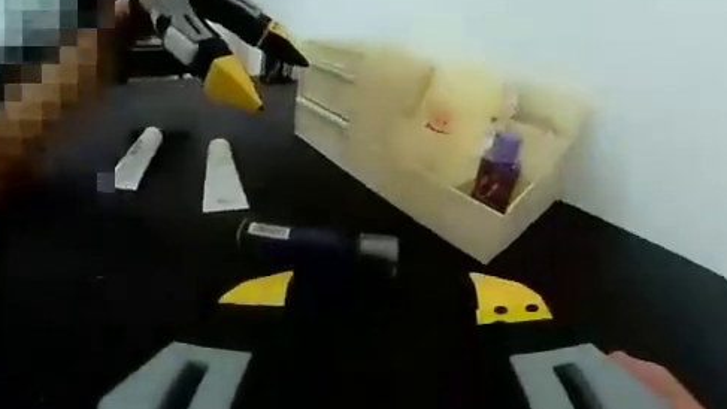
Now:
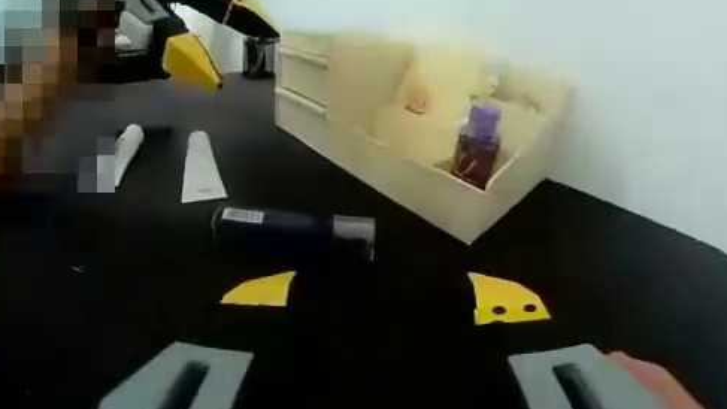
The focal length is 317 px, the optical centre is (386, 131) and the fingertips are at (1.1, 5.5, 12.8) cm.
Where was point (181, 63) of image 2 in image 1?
[224, 84]
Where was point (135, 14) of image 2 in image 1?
[182, 32]
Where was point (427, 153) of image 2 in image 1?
[447, 173]
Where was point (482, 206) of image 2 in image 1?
[501, 229]
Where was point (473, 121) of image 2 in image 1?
[497, 147]
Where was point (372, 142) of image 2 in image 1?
[392, 159]
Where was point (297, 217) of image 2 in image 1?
[323, 234]
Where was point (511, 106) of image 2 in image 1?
[530, 129]
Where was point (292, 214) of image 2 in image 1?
[317, 231]
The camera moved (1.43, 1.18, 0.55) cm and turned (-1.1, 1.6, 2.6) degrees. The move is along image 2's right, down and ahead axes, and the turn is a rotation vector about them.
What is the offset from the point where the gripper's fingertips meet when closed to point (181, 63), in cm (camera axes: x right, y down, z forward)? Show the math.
Match in image 1: (224, 84)
Lens distortion: too large to triangulate
Depth by eye ~ 16.9 cm
Right of the camera ~ -13.1 cm
Down from the camera ~ -4.4 cm
From the fingertips = (right, down, depth) - fingertips = (-13.1, -4.4, 16.9) - (1.1, 5.5, 12.8) = (-14.2, -9.9, 4.1) cm
If I closed now, would that point be between the fingertips? no
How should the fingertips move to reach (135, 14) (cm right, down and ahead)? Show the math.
Match in image 1: (182, 32)
Lens distortion: too large to triangulate
Depth by eye ~ 15.5 cm
Right of the camera ~ -17.2 cm
Down from the camera ~ -8.1 cm
From the fingertips = (right, down, depth) - fingertips = (-17.2, -8.1, 15.5) - (1.1, 5.5, 12.8) = (-18.3, -13.6, 2.7) cm
If I closed now, would that point be between the fingertips? no
